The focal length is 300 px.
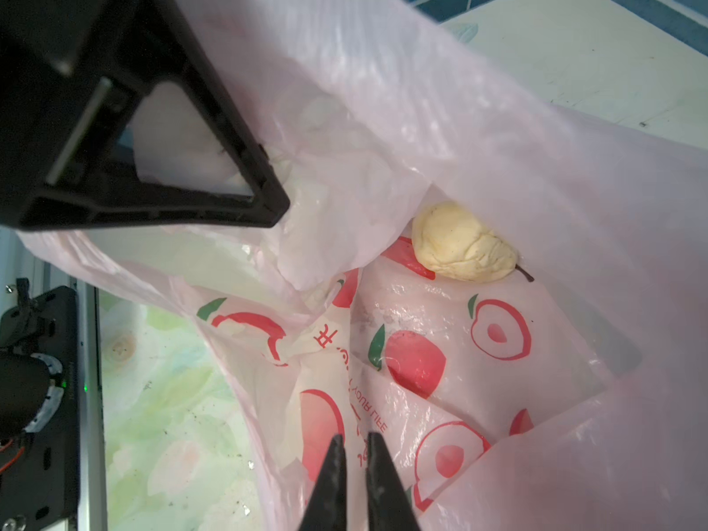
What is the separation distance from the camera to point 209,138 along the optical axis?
0.325ft

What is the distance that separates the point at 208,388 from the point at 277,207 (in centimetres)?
19.7

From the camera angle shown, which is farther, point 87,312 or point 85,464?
point 87,312

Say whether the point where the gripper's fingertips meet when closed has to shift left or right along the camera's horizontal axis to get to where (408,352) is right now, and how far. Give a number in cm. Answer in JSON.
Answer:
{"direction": "right", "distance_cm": 4.6}

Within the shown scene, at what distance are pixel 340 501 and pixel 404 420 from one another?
0.561 ft

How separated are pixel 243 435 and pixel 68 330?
20.0 centimetres

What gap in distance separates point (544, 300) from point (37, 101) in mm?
299

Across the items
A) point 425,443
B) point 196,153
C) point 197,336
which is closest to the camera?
point 196,153

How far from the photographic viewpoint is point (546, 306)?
24.8 cm

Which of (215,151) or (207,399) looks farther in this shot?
(207,399)

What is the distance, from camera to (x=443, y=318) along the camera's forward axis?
0.252 metres

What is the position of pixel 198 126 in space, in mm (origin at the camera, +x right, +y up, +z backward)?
(-49, 41, -95)

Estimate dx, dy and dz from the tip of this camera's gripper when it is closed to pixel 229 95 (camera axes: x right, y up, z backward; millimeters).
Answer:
(-37, 104, -3)

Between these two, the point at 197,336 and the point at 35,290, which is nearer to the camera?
the point at 197,336

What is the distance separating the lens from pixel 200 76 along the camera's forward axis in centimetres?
7.9

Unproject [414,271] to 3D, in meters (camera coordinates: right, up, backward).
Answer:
(0.055, -0.005, -0.274)

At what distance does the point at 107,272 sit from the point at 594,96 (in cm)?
47.7

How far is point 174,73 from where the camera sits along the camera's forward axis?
76mm

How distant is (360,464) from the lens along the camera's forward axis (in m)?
0.197

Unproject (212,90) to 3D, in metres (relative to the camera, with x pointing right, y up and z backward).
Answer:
(-0.038, 0.044, -0.082)

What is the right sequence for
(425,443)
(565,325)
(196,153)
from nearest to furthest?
1. (196,153)
2. (425,443)
3. (565,325)

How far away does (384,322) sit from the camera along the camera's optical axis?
256 mm

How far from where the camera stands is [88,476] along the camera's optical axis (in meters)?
0.227

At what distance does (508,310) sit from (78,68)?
0.897ft

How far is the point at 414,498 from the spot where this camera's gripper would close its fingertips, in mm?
144

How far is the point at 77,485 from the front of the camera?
0.221 m

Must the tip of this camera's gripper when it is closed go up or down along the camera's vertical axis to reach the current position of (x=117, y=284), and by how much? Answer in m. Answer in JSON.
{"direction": "up", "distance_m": 0.046}
